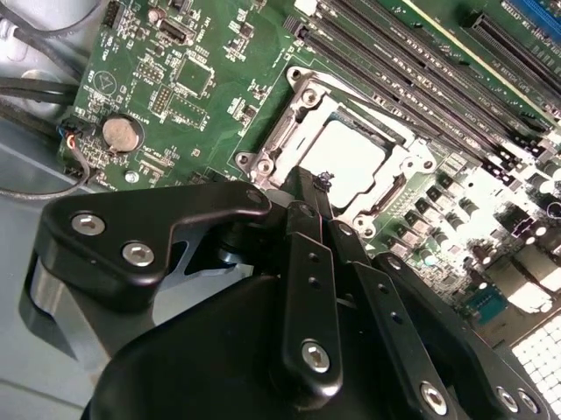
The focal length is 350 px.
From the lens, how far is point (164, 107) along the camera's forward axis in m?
0.192

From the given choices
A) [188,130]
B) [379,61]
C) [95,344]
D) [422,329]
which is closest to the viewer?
[95,344]

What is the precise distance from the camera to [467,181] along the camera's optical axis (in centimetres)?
21.0

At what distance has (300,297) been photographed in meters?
0.077

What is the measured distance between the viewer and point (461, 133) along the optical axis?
7.65 inches

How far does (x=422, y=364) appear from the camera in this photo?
2.79 inches

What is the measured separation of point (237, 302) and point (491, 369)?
62 mm

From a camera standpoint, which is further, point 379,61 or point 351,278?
point 379,61

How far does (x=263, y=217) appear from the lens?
4.40 inches

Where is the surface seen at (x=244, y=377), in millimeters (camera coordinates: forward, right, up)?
(62, -6, -30)

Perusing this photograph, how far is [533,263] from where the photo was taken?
0.219 metres

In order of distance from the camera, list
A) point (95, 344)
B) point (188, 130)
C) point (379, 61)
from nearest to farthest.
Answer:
1. point (95, 344)
2. point (379, 61)
3. point (188, 130)

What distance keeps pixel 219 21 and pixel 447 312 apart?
163 mm

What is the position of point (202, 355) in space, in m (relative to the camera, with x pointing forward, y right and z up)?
(0.062, -0.014, -0.027)

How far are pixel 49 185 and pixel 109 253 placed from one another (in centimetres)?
15.9

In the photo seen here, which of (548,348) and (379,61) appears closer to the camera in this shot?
(379,61)

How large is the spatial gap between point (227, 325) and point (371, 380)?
32 millimetres

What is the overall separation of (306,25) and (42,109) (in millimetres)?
164

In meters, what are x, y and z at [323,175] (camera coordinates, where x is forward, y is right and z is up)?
(0.201, 0.026, 0.019)

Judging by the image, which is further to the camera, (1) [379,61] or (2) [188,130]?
(2) [188,130]

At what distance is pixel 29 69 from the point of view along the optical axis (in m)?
0.199

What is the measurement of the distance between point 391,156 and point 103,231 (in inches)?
6.35

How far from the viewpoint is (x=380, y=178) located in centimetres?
20.2
